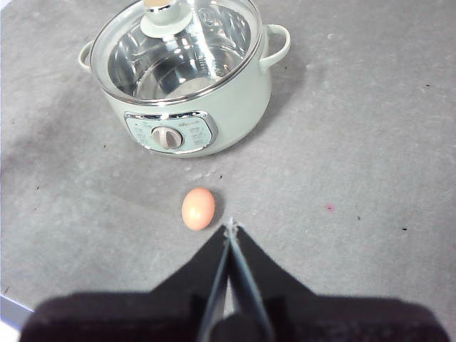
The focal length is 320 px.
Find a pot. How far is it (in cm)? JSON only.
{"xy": [235, 106], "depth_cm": 41.7}
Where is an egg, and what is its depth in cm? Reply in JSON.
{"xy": [197, 208], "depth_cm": 41.3}
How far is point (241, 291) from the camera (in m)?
0.101
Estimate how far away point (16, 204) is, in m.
0.507
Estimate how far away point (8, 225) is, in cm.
48.8
